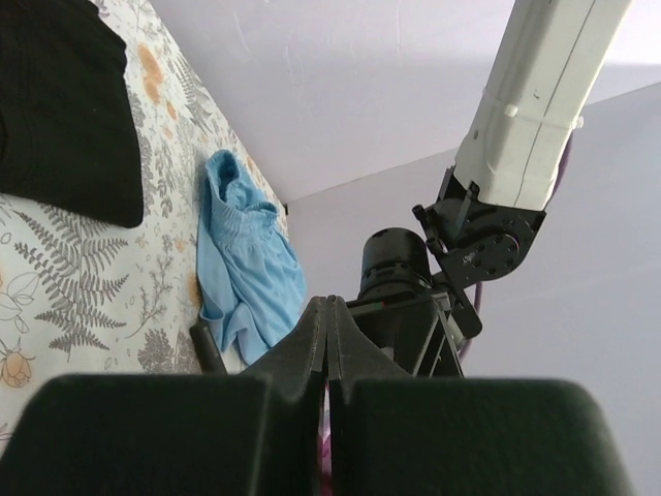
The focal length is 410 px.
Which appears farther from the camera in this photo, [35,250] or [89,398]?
[35,250]

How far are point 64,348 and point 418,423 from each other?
0.943 feet

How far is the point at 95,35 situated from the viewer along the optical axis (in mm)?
354

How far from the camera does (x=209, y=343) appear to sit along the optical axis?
1.330ft

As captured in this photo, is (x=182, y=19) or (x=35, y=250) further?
(x=182, y=19)

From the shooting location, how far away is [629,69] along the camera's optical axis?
803mm

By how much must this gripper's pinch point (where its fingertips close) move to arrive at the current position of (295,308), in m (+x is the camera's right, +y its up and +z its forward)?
(-0.061, -0.081, 0.577)

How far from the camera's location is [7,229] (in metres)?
0.240

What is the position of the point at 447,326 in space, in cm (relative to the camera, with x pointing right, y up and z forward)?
(6.9, -4.4, 24.1)

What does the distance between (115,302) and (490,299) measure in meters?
0.620

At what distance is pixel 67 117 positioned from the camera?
0.290m

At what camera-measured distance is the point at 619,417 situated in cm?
59.0

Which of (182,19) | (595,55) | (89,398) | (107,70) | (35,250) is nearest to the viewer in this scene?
(89,398)

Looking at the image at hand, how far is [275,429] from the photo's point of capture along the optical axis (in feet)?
0.145

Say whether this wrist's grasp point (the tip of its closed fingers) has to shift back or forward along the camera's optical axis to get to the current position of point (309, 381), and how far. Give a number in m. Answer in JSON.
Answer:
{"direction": "back", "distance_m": 0.077}

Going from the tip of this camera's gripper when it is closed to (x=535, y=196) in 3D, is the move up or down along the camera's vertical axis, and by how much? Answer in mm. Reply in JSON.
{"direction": "up", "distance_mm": 56}

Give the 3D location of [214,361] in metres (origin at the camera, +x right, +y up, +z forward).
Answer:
(-0.117, -0.109, 0.406)

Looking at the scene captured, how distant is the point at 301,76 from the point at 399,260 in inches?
20.59

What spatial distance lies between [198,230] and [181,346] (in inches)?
6.00

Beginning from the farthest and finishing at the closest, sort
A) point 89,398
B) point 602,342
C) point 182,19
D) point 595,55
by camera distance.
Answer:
1. point 602,342
2. point 182,19
3. point 595,55
4. point 89,398

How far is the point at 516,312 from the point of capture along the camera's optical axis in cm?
70.6

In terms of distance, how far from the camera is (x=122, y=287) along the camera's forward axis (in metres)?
0.324

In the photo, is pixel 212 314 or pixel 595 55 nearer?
pixel 595 55

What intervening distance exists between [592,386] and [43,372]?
702 mm

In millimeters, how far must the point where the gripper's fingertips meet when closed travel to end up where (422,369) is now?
95

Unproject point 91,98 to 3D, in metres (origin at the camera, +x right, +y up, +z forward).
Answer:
(-0.193, 0.124, 0.324)

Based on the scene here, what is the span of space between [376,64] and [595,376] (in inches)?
24.65
